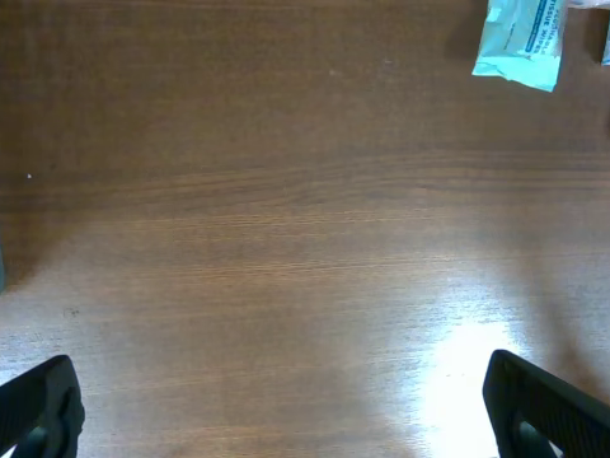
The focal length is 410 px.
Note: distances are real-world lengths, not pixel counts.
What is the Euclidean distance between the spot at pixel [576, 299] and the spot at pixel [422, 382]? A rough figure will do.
0.18 m
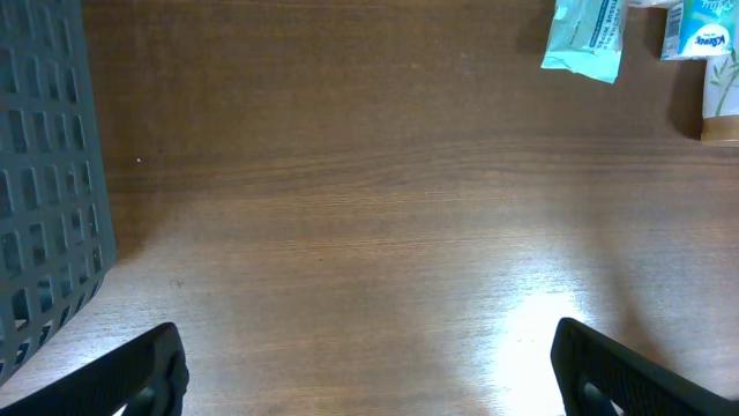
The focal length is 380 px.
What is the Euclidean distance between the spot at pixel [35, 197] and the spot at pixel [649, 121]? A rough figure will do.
0.55 m
